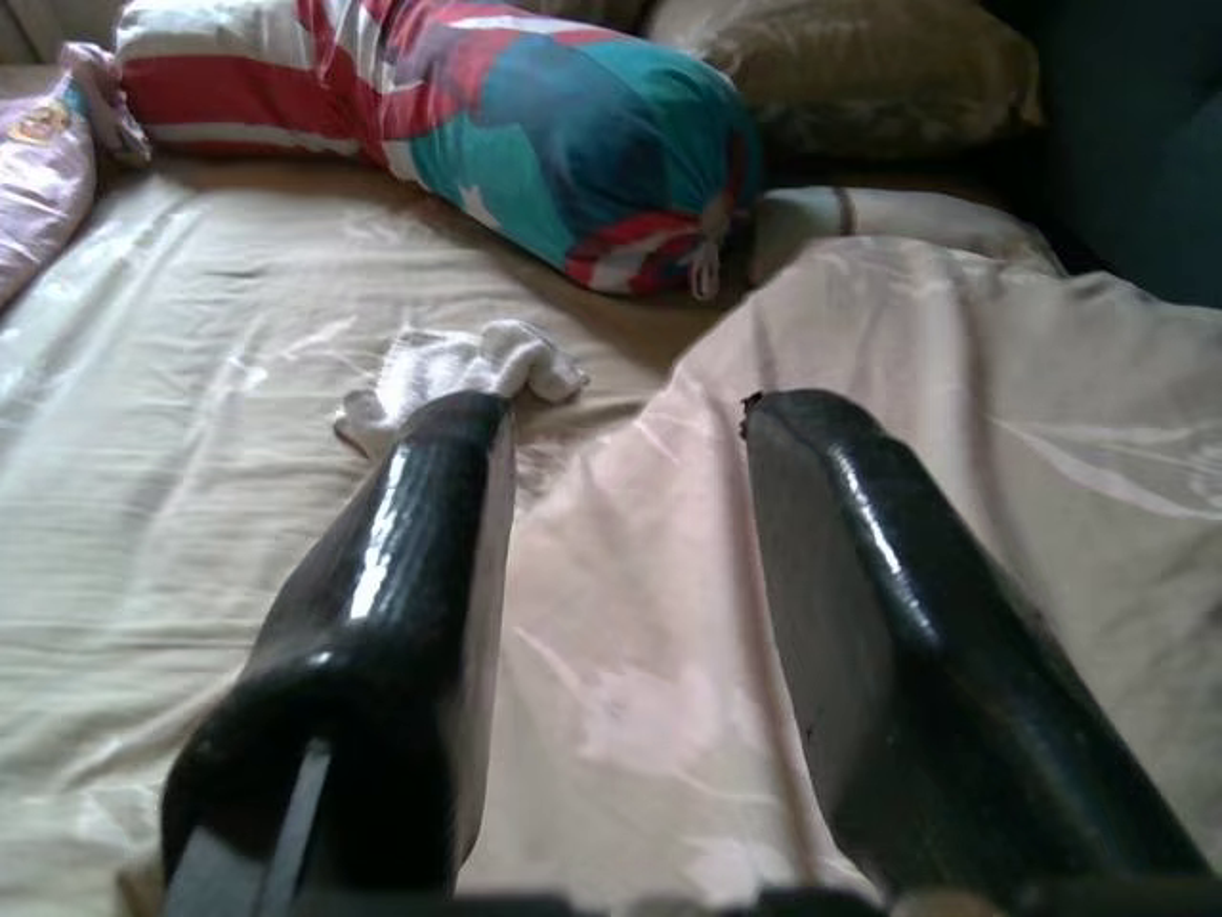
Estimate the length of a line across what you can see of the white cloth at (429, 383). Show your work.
Physical span ~ 17.6 cm
Edge pixels: (341, 411), (554, 344)
Apparent span = sqrt((554 - 341)**2 + (411 - 344)**2) = 223 px
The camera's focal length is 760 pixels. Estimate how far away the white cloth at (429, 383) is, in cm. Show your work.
Depth = focal length * physical span / apparent span = 760 * 17.6 / 223 = 60.0 cm
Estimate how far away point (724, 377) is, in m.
0.47
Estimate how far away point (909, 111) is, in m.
0.79
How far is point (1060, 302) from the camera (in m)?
0.48
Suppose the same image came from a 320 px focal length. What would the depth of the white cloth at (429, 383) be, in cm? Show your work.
Depth = focal length * physical span / apparent span = 320 * 17.6 / 223 = 25.3 cm
